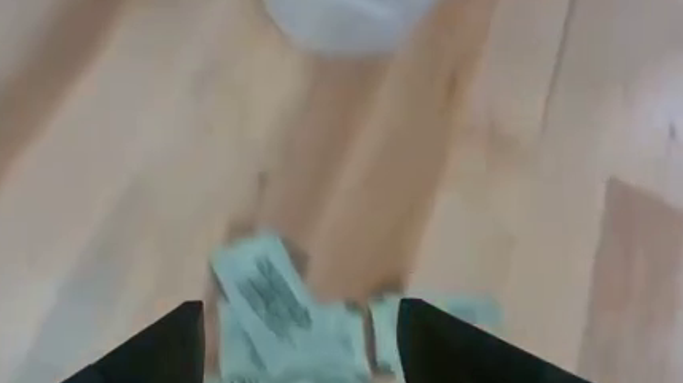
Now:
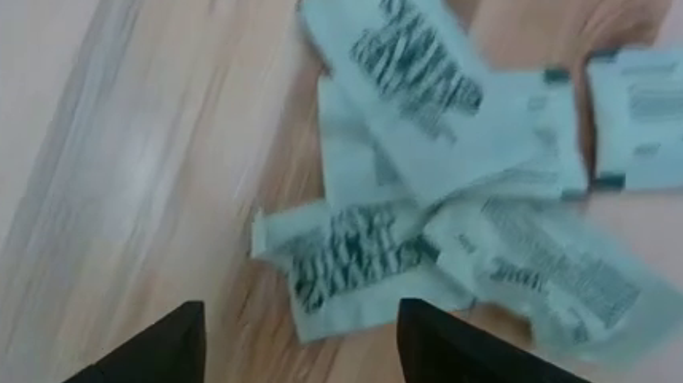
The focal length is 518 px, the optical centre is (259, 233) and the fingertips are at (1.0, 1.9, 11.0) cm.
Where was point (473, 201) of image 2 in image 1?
[306, 379]
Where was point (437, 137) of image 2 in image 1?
[284, 340]
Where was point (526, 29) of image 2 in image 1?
[334, 280]
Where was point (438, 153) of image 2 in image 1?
[285, 349]
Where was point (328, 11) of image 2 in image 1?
[228, 266]
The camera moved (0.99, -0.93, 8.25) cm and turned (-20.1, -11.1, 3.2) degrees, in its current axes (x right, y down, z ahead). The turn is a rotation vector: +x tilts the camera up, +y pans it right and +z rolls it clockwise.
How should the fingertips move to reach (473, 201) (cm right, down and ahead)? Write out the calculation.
In image 1: (306, 379)
Lens distortion: small
Corrected for the turn = (306, 379) rotated by (20.1, 11.1, -3.2) degrees = (411, 189)
Shift in x = 411 - 473 = -62 px
Pixels from centre = 411 - 259 = 152 px
Depth = (focal length · move right - pixels from centre · move ahead) / shift = (518 · 0.99 - 152 · 8.25) / (-62) = (512.82 - 1254) / (-62) = -741.18 / (-62) = 12.0 cm
Right of the camera = (x - centre x) · depth / focal length = (473 - 259) · 12.0 / 518 = 5.0 cm
Down from the camera = (y - centre y) · depth / focal length = (201 - 233) · 12.0 / 518 = -0.7 cm
From the fingertips = (right, down, depth) - fingertips = (5.0, -0.7, 12.0) - (1.0, 1.9, 11.0) = (4.0, -2.6, 1.0) cm
Between the fingers? no
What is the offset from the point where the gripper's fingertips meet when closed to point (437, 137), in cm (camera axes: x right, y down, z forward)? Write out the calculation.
In image 1: (284, 340)
Lens distortion: small
Corrected for the turn = (284, 340) rotated by (20.1, 11.1, -3.2) degrees = (388, 152)
Shift in x = 388 - 437 = -49 px
Pixels from centre = 388 - 259 = 129 px
Depth = (focal length · move right - pixels from centre · move ahead) / shift = (518 · 0.99 - 129 · 8.25) / (-49) = (512.82 - 1064.25) / (-49) = -551.43 / (-49) = 11.3 cm
Right of the camera = (x - centre x) · depth / focal length = (437 - 259) · 11.3 / 518 = 3.9 cm
Down from the camera = (y - centre y) · depth / focal length = (137 - 233) · 11.3 / 518 = -2.1 cm
From the fingertips = (right, down, depth) - fingertips = (3.9, -2.1, 11.3) - (1.0, 1.9, 11.0) = (2.9, -4.0, 0.3) cm
Between the fingers? no
